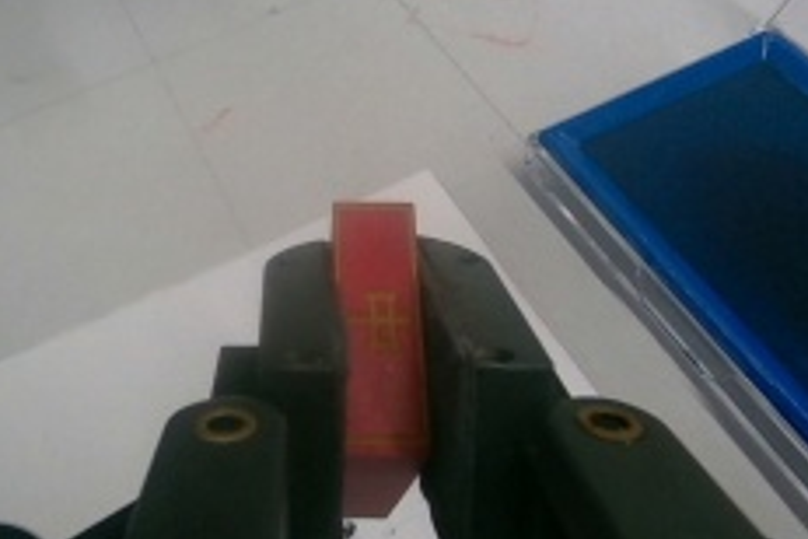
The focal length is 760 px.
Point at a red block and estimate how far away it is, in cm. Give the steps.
Pixel: (372, 239)
Opposite edges: (375, 203), (388, 514)
Apparent size = sqrt((388 - 375)^2 + (514 - 203)^2) = 311 px
Real size ≈ 4.2 cm
Depth = focal length * real size / apparent size = 760 * 4.2 / 311 = 10.3 cm
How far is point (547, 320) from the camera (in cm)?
20.4
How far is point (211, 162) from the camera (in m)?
0.251
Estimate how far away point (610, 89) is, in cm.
24.6
